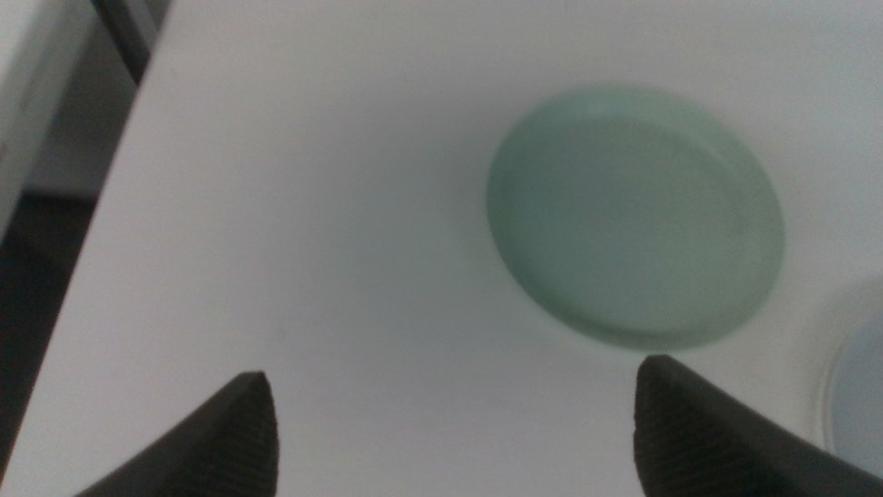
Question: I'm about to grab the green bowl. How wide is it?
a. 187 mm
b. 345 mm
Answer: a

